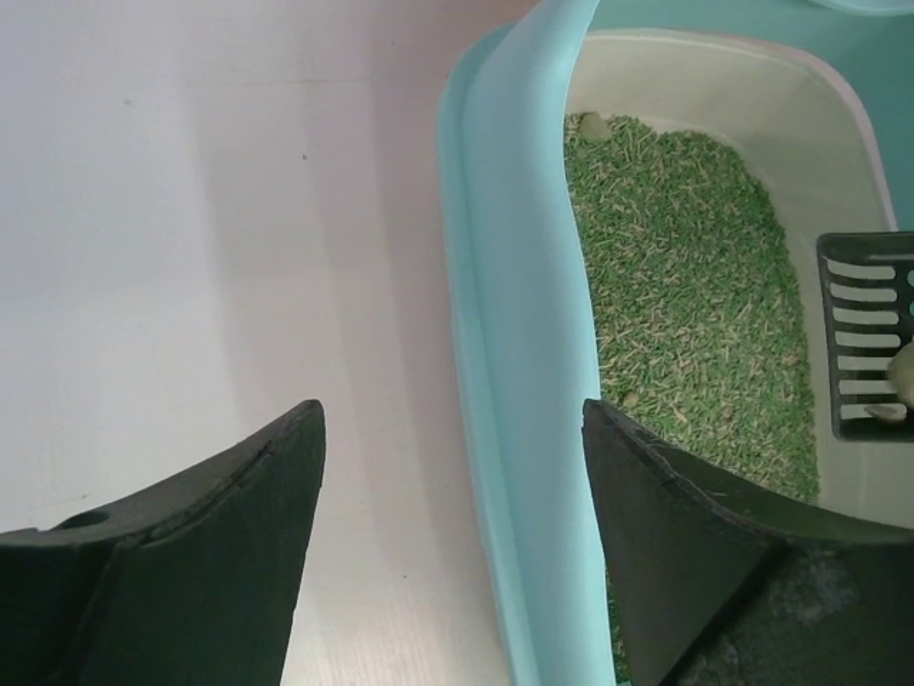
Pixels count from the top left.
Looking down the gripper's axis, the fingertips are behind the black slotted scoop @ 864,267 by 11 cm.
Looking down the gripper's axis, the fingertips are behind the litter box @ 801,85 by 31 cm.
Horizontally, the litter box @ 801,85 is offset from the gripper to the right.
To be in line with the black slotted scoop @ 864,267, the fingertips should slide 19 cm right.
